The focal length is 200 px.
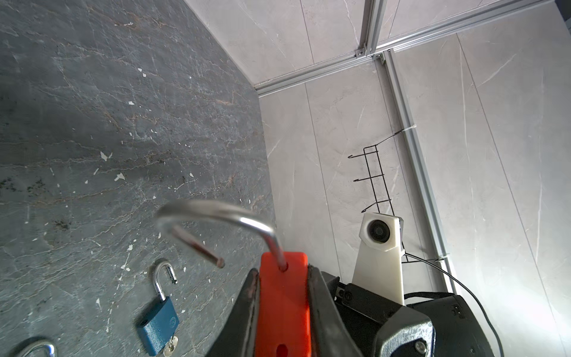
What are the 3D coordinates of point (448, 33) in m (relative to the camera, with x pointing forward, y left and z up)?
(0.644, -0.528, 0.409)

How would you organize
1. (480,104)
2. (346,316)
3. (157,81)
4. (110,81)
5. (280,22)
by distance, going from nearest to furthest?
1. (346,316)
2. (110,81)
3. (157,81)
4. (280,22)
5. (480,104)

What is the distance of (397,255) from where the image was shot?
0.628 feet

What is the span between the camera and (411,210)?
0.62 metres

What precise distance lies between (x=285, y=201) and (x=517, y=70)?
0.80 meters

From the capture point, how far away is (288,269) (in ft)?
0.28

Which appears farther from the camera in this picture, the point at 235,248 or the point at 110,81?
the point at 235,248

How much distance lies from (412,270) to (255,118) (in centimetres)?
65.8

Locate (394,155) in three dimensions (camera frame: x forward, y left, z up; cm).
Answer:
(65.0, -35.7, 4.1)

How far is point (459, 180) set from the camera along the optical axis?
593 mm

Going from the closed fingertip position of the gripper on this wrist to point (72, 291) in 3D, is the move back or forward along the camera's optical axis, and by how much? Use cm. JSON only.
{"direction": "forward", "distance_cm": 7.2}

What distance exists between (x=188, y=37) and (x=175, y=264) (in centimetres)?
38.7

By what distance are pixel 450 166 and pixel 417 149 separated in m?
0.10

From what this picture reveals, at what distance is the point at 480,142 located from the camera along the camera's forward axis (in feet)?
1.94

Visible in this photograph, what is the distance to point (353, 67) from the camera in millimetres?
723

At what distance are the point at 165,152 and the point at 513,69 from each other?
36.83 inches

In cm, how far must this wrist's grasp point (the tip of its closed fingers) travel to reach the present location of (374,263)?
14.3

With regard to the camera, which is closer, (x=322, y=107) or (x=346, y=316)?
(x=346, y=316)

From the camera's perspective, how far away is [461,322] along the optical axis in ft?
0.65

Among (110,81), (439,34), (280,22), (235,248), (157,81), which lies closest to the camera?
(110,81)

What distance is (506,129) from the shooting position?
0.58 m

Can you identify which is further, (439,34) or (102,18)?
(439,34)

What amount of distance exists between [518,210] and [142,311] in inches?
33.94

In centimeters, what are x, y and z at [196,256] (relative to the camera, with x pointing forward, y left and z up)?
(30.4, 13.5, -12.4)

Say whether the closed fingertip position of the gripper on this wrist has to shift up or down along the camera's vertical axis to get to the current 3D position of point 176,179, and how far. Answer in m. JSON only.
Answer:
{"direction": "up", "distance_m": 0.037}

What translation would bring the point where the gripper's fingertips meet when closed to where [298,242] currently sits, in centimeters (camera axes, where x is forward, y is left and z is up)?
(61.3, -4.7, -19.2)

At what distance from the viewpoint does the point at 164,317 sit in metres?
0.22
